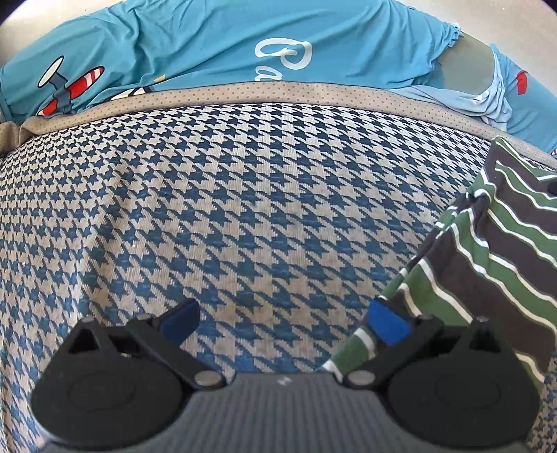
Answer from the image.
the depth at the surface at <403, 247>? approximately 19.9 cm
Of the surface at <221, 71> and the surface at <444, 277>, is the latter farther from the camera? (Y/N) N
Can you tell how far the surface at <273, 148> is from the camera? approximately 24.7 cm
How much farther off is the surface at <361, 254> than the surface at <151, 396>? approximately 14.6 cm
Give me the range from the camera to the surface at <458, 226>. approximately 19.4 cm
Kindly provide the distance between the surface at <151, 396> and the surface at <273, 148>. approximately 23.8 cm
